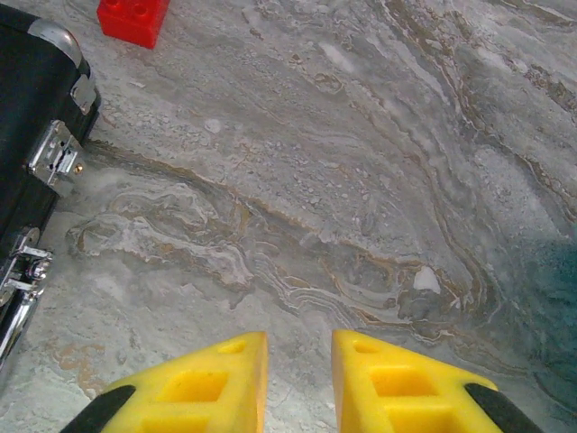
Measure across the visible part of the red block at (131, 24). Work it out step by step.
Actual size ≈ 3.6 cm
Endpoints: (100, 24), (161, 24)
Apparent size = 161 − 100 = 61 px
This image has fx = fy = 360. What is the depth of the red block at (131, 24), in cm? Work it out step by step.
Depth = focal length × actual size / apparent size = 360 × 3.6 / 61 = 21.2 cm
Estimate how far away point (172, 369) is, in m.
0.070
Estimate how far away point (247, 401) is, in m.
0.063
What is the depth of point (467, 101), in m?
0.297
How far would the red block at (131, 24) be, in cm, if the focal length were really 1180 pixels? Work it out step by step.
Depth = focal length × actual size / apparent size = 1180 × 3.6 / 61 = 69.6 cm
